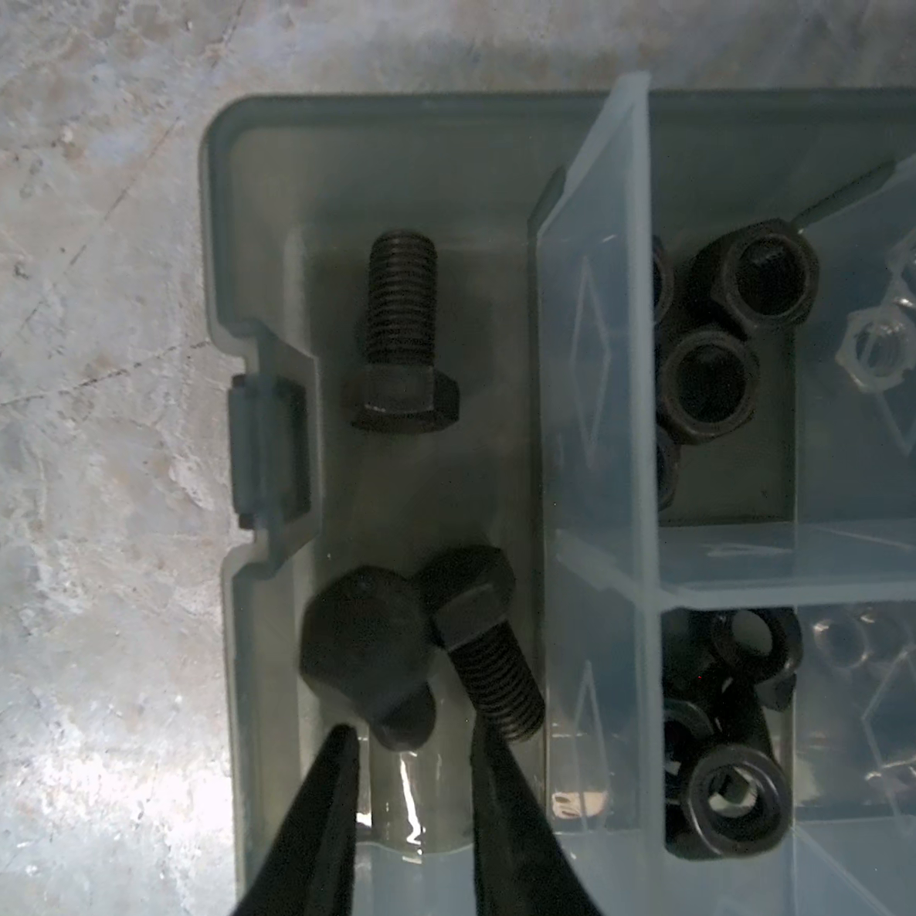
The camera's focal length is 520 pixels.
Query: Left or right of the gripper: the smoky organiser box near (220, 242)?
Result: left
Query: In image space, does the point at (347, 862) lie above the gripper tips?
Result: no
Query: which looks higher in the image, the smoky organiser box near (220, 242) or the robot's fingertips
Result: the smoky organiser box near (220, 242)
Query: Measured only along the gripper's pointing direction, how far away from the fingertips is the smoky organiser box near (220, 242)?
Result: about 1.2 in
